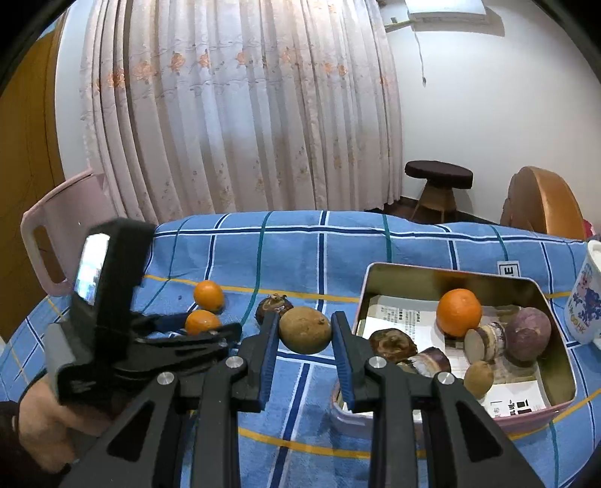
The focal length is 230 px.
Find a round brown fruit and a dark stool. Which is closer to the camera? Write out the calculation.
Round brown fruit: at (305, 331), depth ≈ 10.7 cm
Dark stool: at (443, 176), depth ≈ 143.3 cm
Depths: 10.7 < 143.3
Answer: round brown fruit
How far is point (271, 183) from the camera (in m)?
1.212
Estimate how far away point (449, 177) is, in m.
1.418
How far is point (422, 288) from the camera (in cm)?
21.2
